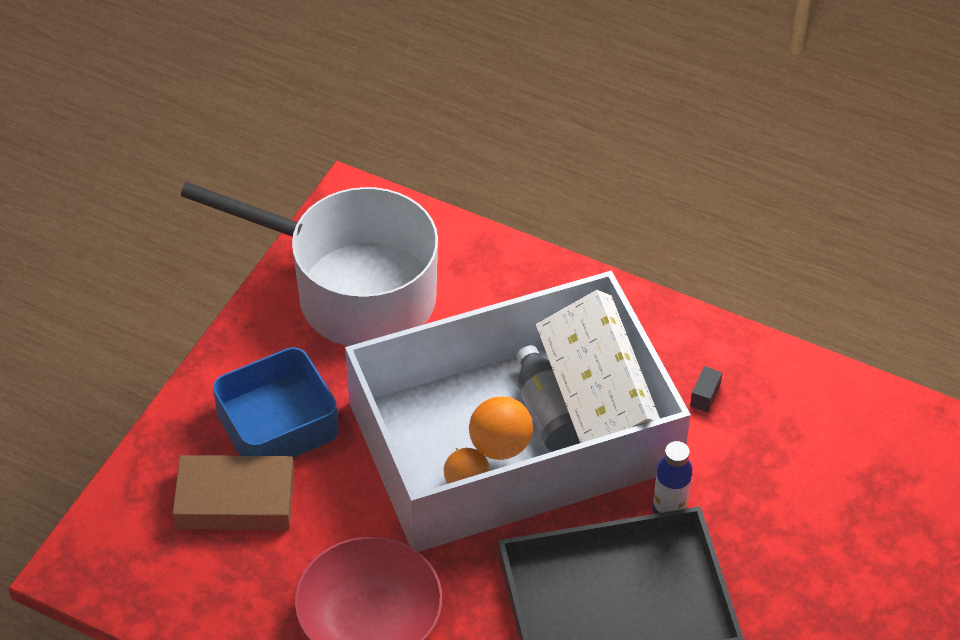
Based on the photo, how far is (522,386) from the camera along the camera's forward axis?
283.0cm

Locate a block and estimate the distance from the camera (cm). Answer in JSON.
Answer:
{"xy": [706, 389], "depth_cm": 284.9}

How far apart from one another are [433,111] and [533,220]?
344 millimetres

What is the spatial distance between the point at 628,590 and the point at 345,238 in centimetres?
69.3

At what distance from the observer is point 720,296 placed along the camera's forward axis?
3.842 m

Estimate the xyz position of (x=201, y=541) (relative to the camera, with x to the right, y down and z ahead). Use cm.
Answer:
(-35.9, 28.6, 272.7)

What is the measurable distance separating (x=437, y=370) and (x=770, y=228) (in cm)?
125.0

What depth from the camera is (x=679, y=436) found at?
8.991 feet

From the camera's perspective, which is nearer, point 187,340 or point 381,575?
point 381,575

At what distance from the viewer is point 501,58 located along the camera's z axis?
13.886 ft

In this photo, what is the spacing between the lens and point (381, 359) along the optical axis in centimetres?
281.3

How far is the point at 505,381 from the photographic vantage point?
289.1 cm

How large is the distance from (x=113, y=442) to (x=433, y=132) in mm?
919

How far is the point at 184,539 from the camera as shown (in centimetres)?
272.9

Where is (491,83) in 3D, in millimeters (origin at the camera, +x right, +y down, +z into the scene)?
(23, -468, 4187)

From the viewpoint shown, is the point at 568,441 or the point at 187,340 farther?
the point at 187,340

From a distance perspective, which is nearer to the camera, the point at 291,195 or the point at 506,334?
the point at 506,334

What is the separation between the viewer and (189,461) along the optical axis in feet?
9.070

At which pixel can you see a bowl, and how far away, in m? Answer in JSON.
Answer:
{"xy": [368, 592], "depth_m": 2.675}
